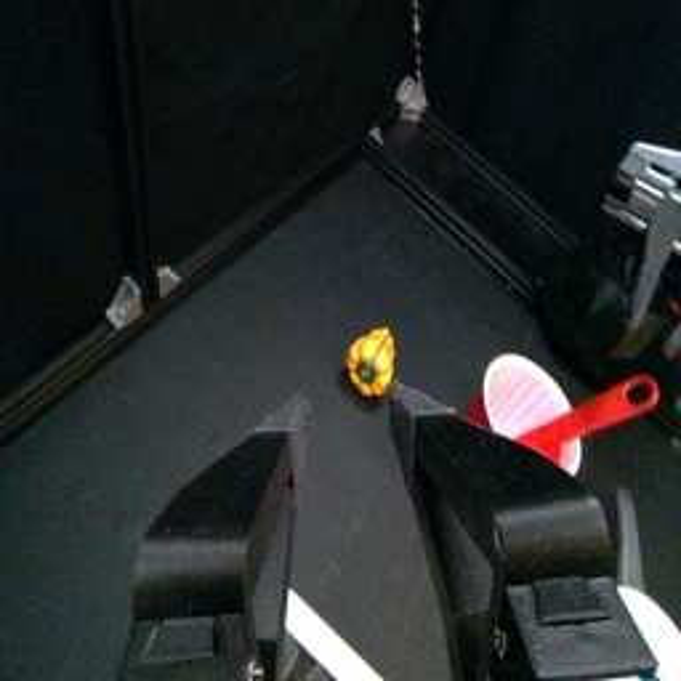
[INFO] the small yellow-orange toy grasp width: 50 mm
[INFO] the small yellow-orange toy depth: 456 mm
